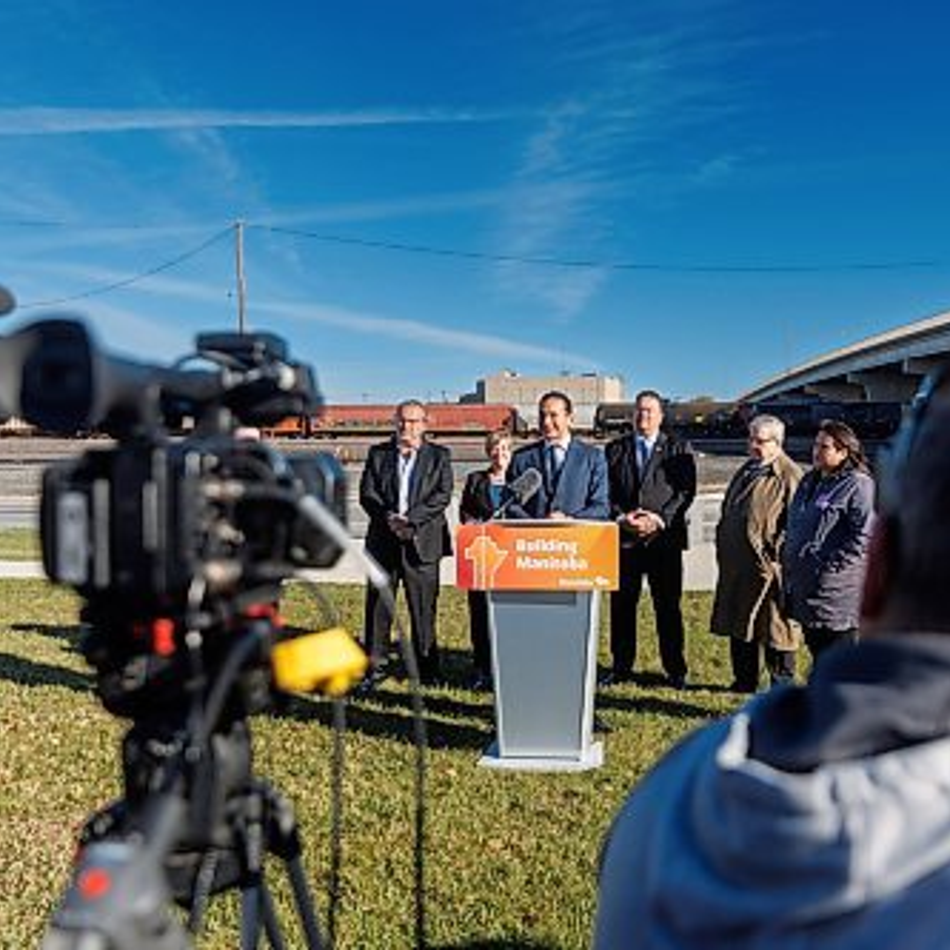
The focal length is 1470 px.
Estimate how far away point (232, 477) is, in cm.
134.3
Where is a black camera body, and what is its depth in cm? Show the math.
Pixel: (184, 520)
Opposite edges: (41, 532), (343, 503)
Apparent size = √((343 − 41)² + (532 − 503)²) = 303 px
Physical size ≈ 27.0 cm
Depth = focal length × physical size ÷ apparent size = 1470 × 27.0 ÷ 303 = 131.0 cm
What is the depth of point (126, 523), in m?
1.291
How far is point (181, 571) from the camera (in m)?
1.292
